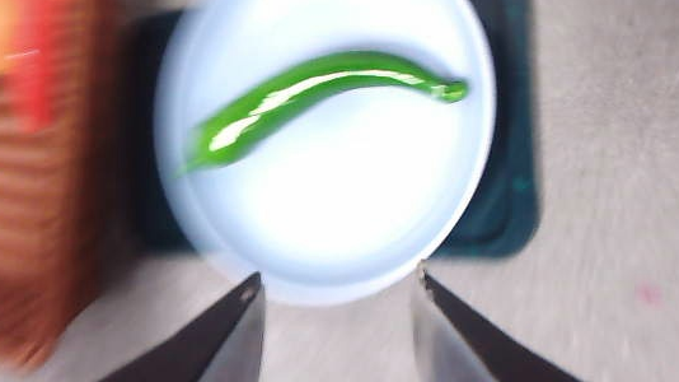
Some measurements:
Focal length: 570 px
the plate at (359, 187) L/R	right
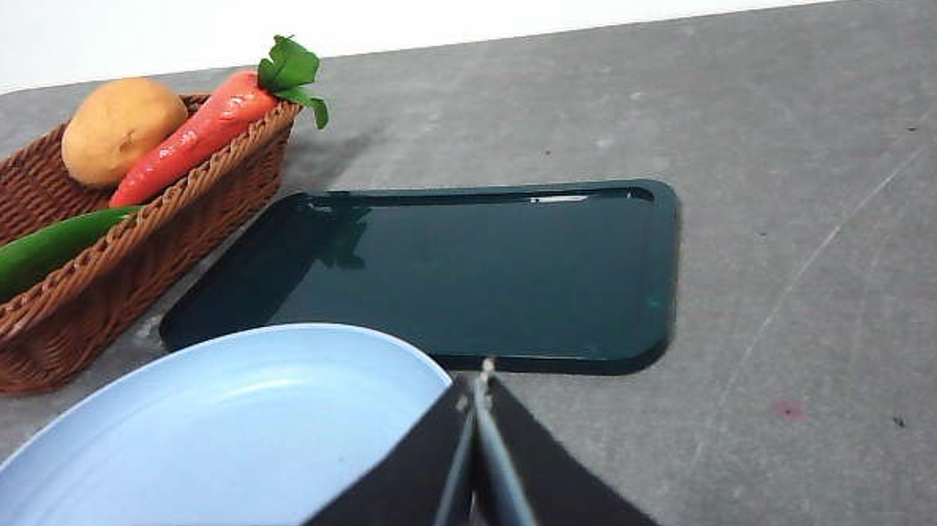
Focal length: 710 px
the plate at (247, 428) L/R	left
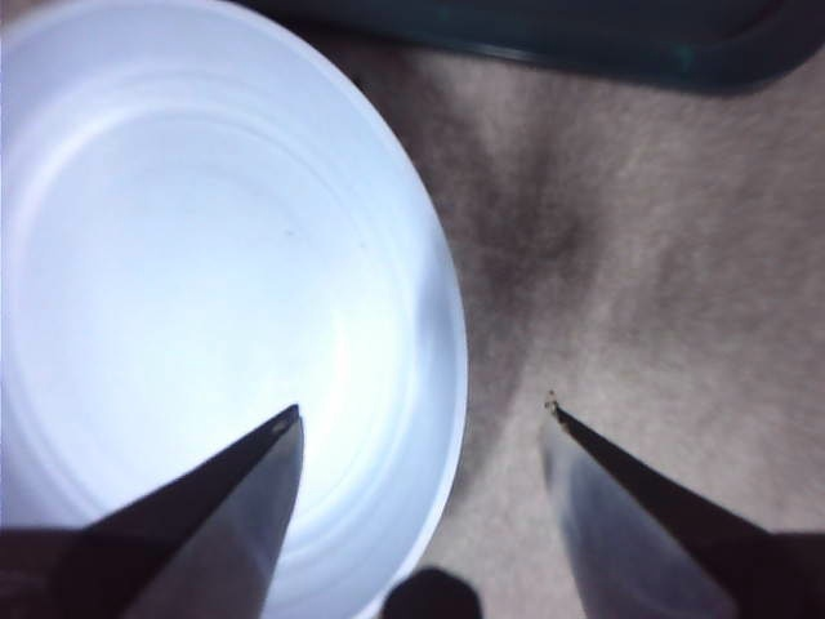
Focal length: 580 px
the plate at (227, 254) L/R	left
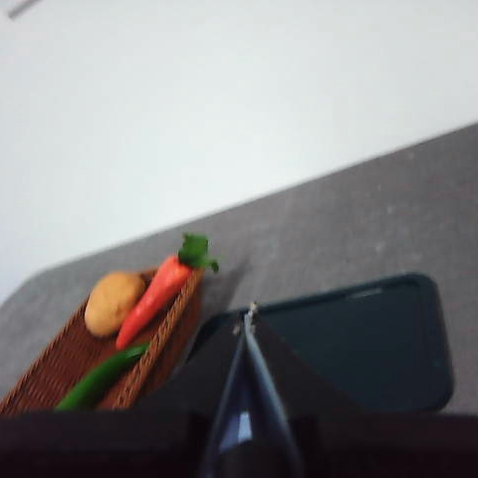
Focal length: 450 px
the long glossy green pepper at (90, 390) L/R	left
